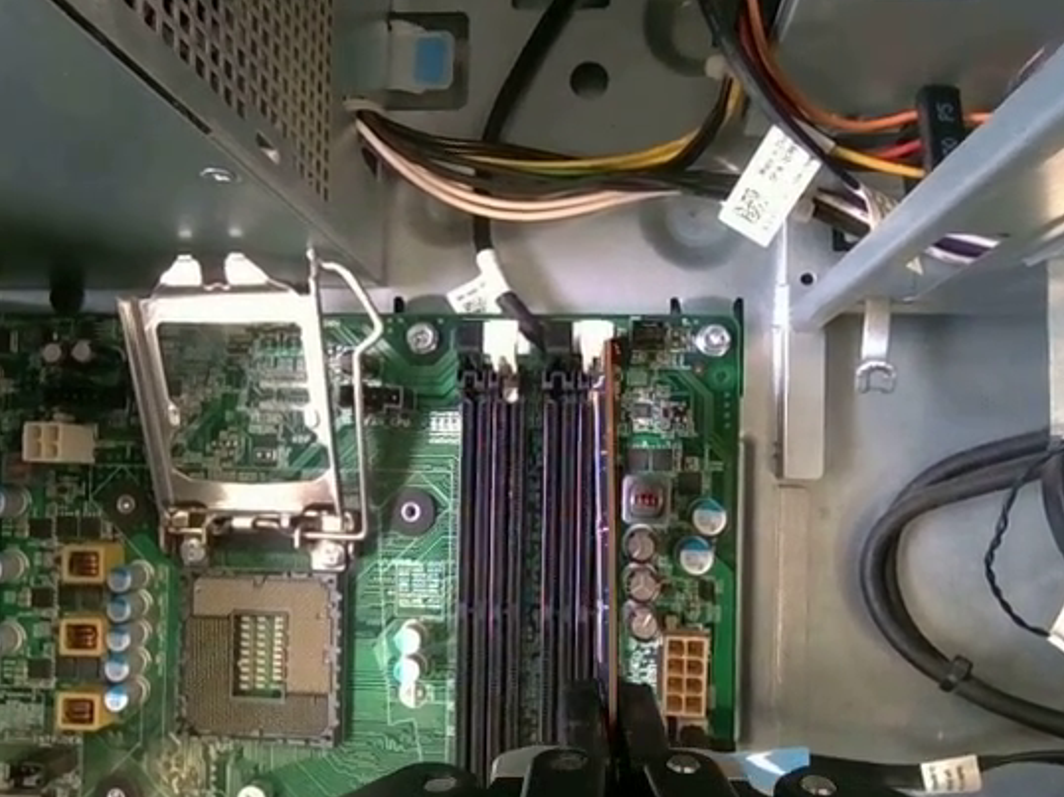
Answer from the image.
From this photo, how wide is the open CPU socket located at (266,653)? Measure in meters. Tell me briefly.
0.039 meters, roughly.
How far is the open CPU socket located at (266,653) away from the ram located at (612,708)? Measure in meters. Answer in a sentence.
They're about 0.095 meters apart.
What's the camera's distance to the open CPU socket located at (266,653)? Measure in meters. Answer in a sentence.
It's 0.196 meters away.
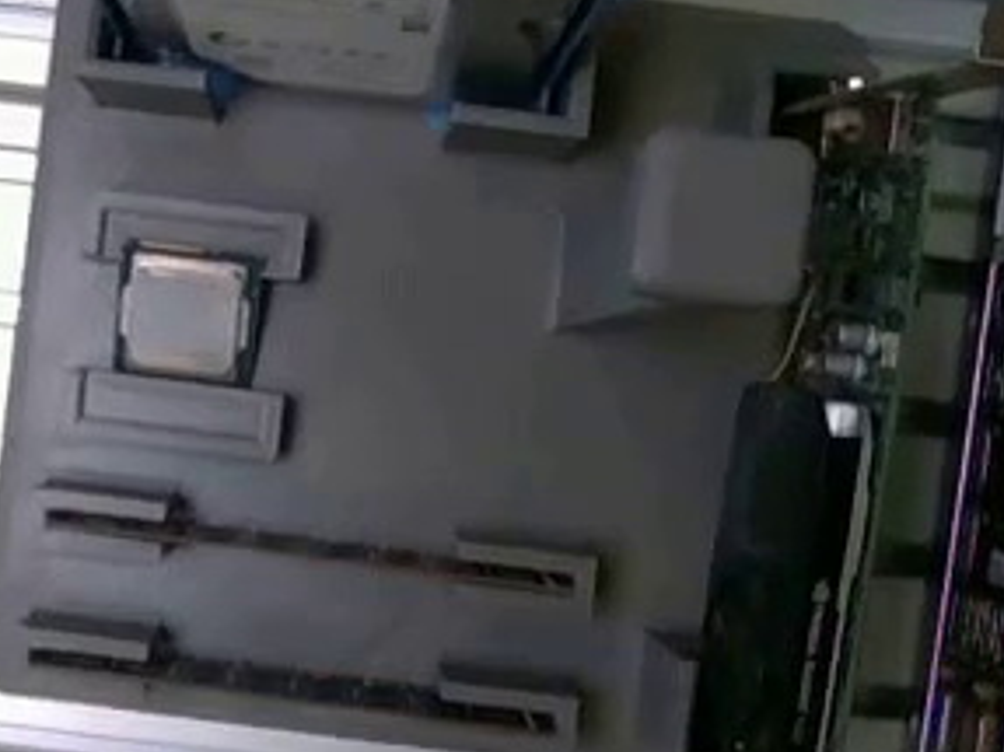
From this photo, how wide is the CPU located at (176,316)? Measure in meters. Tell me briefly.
0.035 meters, roughly.
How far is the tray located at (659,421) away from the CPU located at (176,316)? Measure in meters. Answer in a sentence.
They're about 0.131 meters apart.
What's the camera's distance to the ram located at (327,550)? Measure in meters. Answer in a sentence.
It's 0.369 meters away.
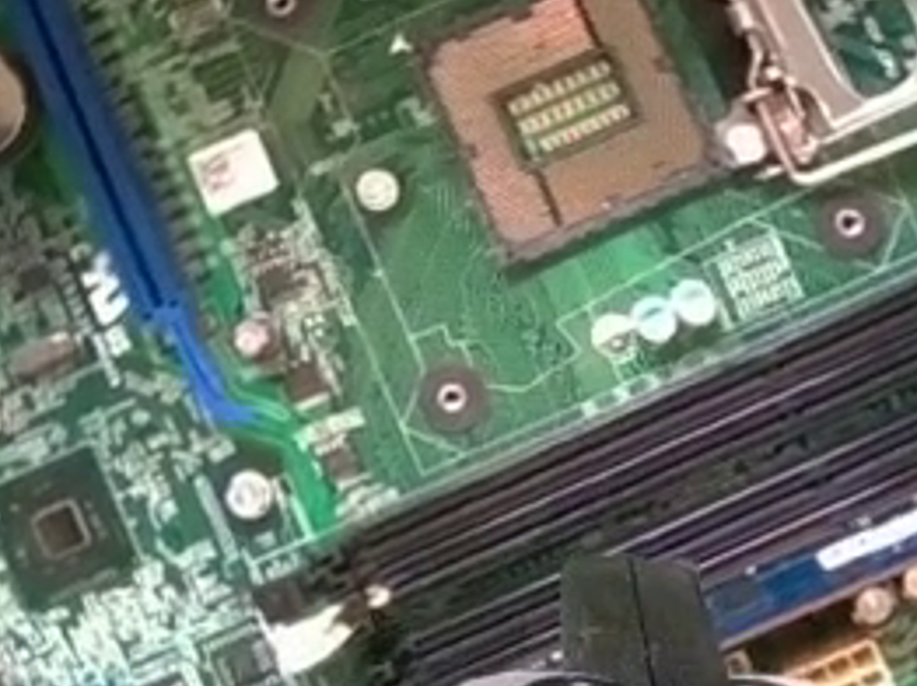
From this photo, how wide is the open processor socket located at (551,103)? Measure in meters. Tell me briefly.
0.039 meters, roughly.
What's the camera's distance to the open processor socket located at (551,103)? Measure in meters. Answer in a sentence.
It's 0.241 meters away.
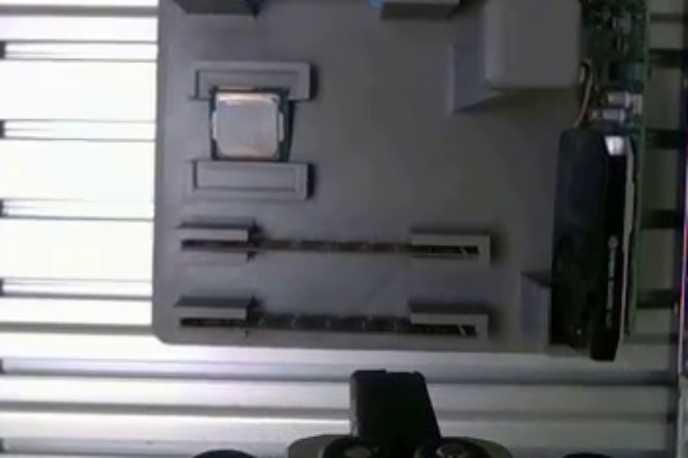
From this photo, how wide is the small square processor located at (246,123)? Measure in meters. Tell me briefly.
0.036 meters, roughly.
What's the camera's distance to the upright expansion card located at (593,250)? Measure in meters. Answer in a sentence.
It's 0.305 meters away.
